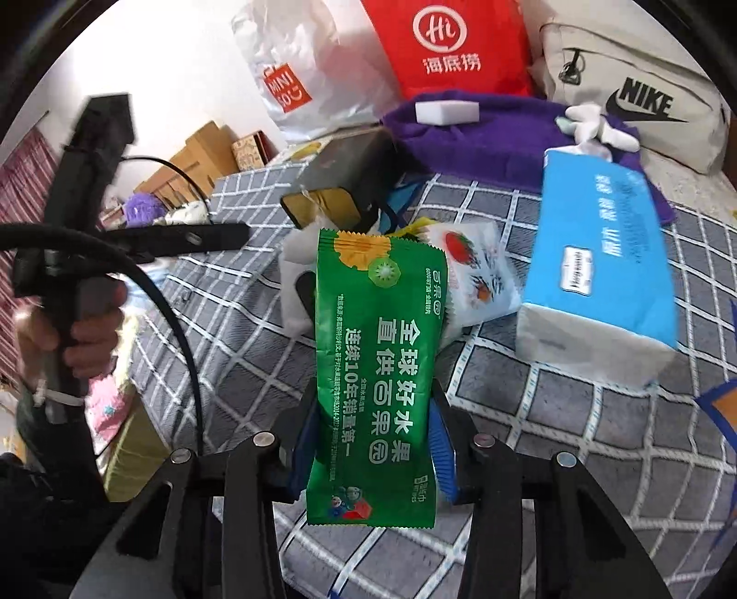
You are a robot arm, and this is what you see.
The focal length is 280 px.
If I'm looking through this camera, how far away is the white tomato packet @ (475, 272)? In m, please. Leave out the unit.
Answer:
0.154
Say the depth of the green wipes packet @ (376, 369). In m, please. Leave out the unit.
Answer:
0.100
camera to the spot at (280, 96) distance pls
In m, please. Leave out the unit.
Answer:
0.383
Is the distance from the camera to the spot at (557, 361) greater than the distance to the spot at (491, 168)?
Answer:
no
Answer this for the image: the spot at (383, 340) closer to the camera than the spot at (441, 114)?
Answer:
yes
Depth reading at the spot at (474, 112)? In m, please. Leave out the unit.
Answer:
0.305
